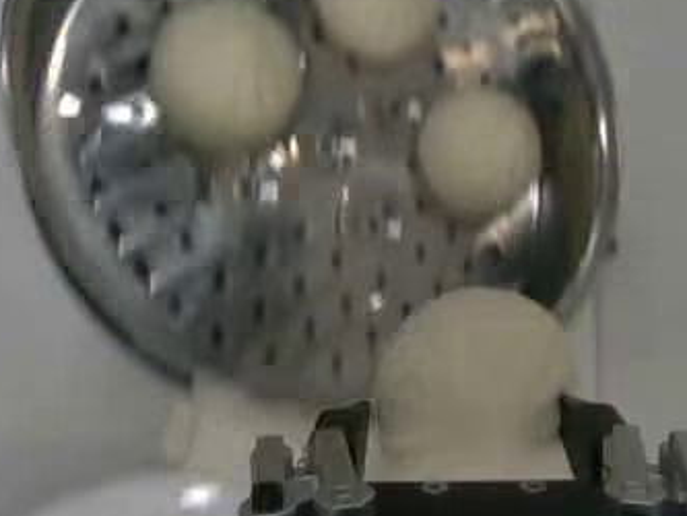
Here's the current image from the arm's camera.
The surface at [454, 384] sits 8.8 in from the camera.
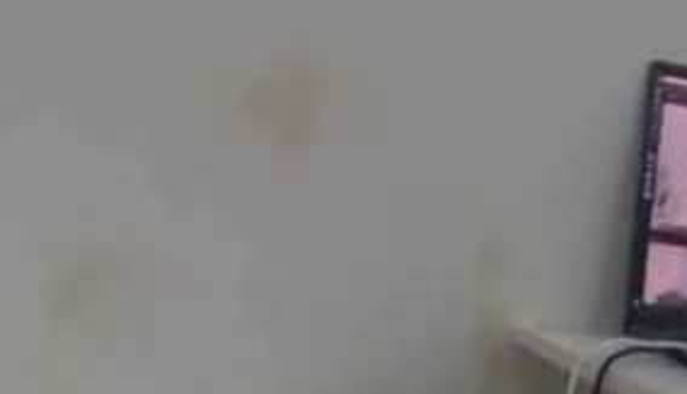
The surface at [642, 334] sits 30.4 in from the camera.
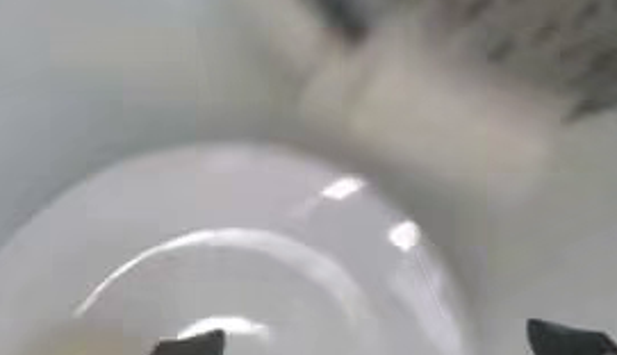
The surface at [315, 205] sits 17.6 in from the camera.
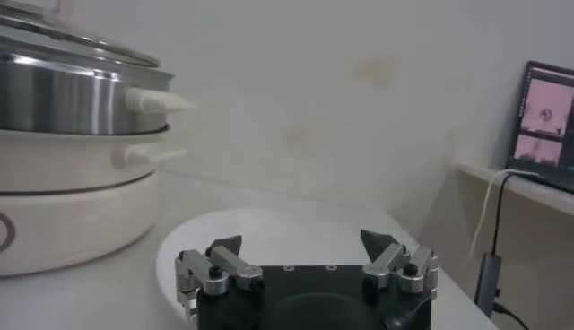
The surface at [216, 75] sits 25.9 in from the camera.
